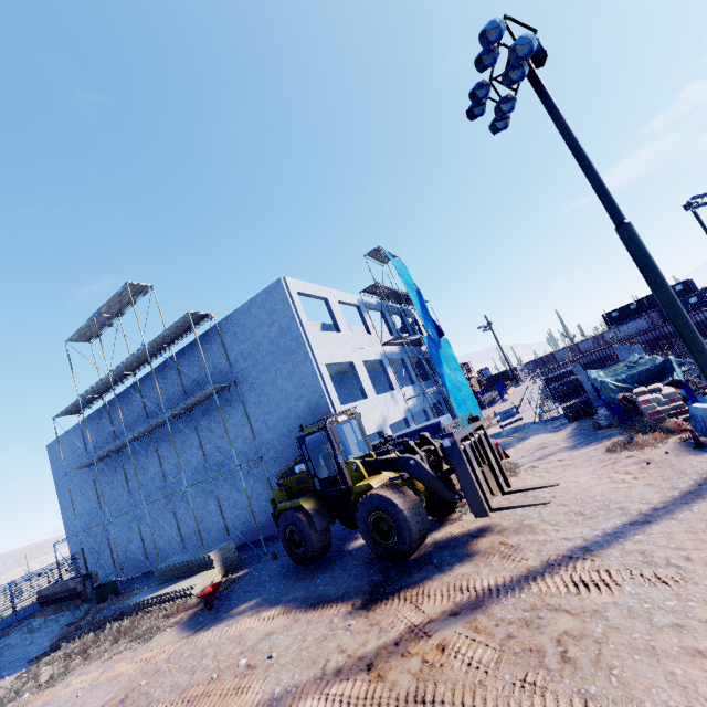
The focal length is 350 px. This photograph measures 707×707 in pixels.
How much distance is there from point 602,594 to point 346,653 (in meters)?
4.54

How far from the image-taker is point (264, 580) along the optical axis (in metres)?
12.4

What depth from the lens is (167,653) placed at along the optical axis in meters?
9.59

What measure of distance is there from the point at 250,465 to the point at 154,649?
8197 mm

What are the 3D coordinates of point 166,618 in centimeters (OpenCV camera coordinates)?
(-648, 916, 1223)

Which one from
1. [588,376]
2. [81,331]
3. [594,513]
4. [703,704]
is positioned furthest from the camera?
[81,331]

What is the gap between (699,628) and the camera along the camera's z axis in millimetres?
4293

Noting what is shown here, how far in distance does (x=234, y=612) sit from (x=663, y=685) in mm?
10532

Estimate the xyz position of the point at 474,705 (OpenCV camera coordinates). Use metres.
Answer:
(1.53, 4.46, 4.48)

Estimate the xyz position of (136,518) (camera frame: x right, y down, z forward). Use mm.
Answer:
(-13941, 10607, 22703)

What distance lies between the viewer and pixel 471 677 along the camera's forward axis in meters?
4.95

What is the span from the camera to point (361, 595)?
851cm

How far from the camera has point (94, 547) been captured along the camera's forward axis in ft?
86.6

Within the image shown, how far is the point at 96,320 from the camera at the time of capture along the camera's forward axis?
2275cm

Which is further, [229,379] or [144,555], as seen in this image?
[144,555]

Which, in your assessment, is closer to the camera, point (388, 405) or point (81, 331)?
point (388, 405)

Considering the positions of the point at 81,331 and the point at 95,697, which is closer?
the point at 95,697

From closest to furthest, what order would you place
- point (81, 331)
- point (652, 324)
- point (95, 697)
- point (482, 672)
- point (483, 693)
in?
1. point (483, 693)
2. point (482, 672)
3. point (95, 697)
4. point (81, 331)
5. point (652, 324)

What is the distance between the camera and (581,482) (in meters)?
10.1

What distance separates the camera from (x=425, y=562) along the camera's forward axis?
887 centimetres

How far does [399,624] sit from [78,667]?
11627mm

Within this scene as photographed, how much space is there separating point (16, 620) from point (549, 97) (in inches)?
1555

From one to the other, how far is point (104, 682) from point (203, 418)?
12.2 m
